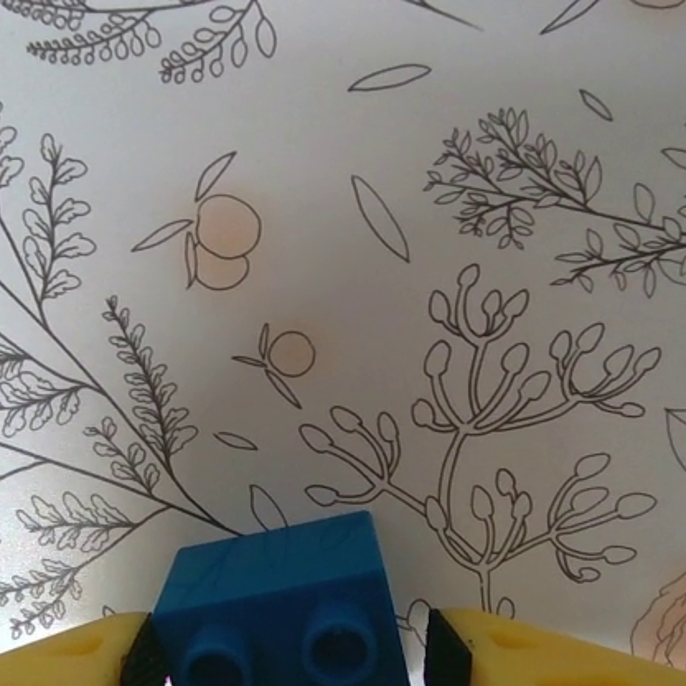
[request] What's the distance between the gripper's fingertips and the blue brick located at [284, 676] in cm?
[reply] Roughly 0.8 centimetres
